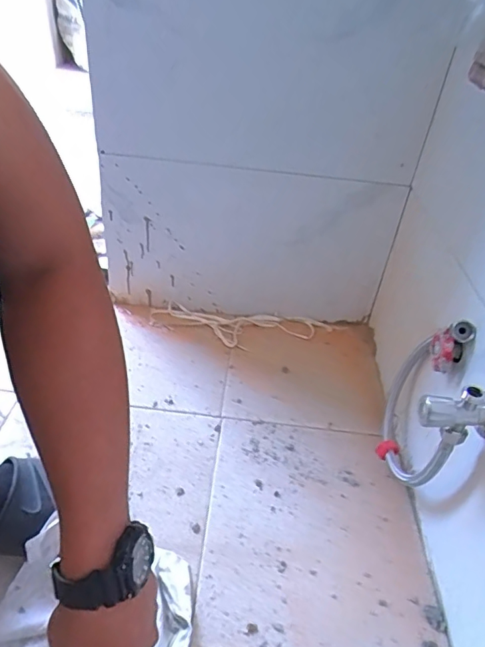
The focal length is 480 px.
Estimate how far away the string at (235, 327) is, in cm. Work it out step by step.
Edge pixels: (150, 313), (332, 329)
Physical size ~ 33.0 cm
Size in the image = sqrt((332 - 150)**2 + (329 - 313)**2) = 183 px
Distance = focal length * physical size / size in the image = 480 * 33.0 / 183 = 86.6 cm
